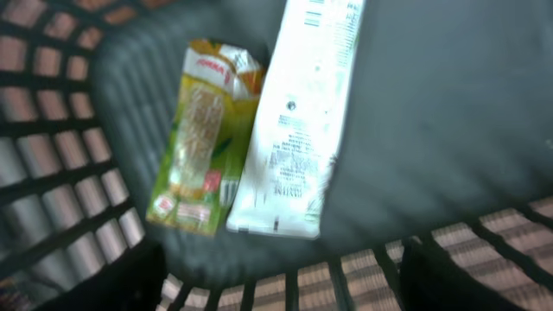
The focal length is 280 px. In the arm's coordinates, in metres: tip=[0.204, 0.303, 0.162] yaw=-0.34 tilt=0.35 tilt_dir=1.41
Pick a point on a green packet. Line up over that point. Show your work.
Green packet: at (204, 158)
Where the gripper would land: (286, 185)
Error right in the picture ≈ -0.057 m
Error up in the picture ≈ 0.019 m
Picture right, in the arm's axes = (cos(yaw), sin(yaw)) = (cos(-0.34), sin(-0.34)) = (0.943, -0.333)
Picture up, in the arm's axes = (-sin(yaw), cos(yaw)) = (0.333, 0.943)
Move = error right × picture right + error up × picture up = -0.057 × (0.943, -0.333) + 0.019 × (0.333, 0.943) = (-0.047, 0.037) m
Target = tip + move = (0.204, 0.303) + (-0.047, 0.037) = (0.157, 0.340) m
Distance to move = √((-0.047)² + 0.037²) = 0.060 m
Already lined up (within 0.02 m)? 0.060 ≥ 0.02, so no
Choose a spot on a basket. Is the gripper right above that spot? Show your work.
Basket: at (92, 51)
Where the gripper would land: (286, 185)
Error right in the picture ≈ -0.149 m
Error up in the picture ≈ 0.097 m
Picture right, in the arm's axes = (cos(yaw), sin(yaw)) = (cos(-0.34), sin(-0.34)) = (0.943, -0.333)
Picture up, in the arm's axes = (-sin(yaw), cos(yaw)) = (0.333, 0.943)
Move = error right × picture right + error up × picture up = -0.149 × (0.943, -0.333) + 0.097 × (0.333, 0.943) = (-0.108, 0.141) m
Target = tip + move = (0.204, 0.303) + (-0.108, 0.141) = (0.096, 0.444) m
Distance to move = √((-0.108)² + 0.141²) = 0.178 m
Lined up (within 0.02 m)? 0.178 ≥ 0.02, so no
